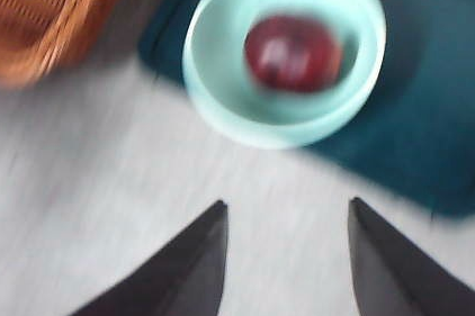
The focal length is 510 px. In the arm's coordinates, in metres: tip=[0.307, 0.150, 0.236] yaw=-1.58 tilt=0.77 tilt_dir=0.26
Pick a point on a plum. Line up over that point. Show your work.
Plum: pixel (293, 53)
Spot straight below the gripper: (366, 259)
Error right in the image ≈ -0.032 m
Error up in the image ≈ 0.111 m
Image right, in the arm's axes = (cos(yaw), sin(yaw)) = (cos(-1.58), sin(-1.58)) = (-0.009, -1.000)
Image up, in the arm's axes = (-sin(yaw), cos(yaw)) = (1.000, -0.009)
Move = error right × image right + error up × image up = -0.032 × (-0.009, -1.000) + 0.111 × (1.000, -0.009) = (0.111, 0.031) m
Goal = tip + move = (0.307, 0.150) + (0.111, 0.031) = (0.418, 0.181) m
Length of the move = √(0.111² + 0.031²) = 0.115 m
Already lined up (within 0.02 m)? 0.115 ≥ 0.02, so no
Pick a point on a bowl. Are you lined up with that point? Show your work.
Bowl: pixel (212, 79)
Spot straight below the gripper: (366, 259)
Error right in the image ≈ -0.089 m
Error up in the image ≈ 0.105 m
Image right, in the arm's axes = (cos(yaw), sin(yaw)) = (cos(-1.58), sin(-1.58)) = (-0.009, -1.000)
Image up, in the arm's axes = (-sin(yaw), cos(yaw)) = (1.000, -0.009)
Move = error right × image right + error up × image up = -0.089 × (-0.009, -1.000) + 0.105 × (1.000, -0.009) = (0.106, 0.088) m
Goal = tip + move = (0.307, 0.150) + (0.106, 0.088) = (0.413, 0.238) m
Length of the move = √(0.106² + 0.088²) = 0.138 m
Lined up (within 0.02 m)? 0.138 ≥ 0.02, so no
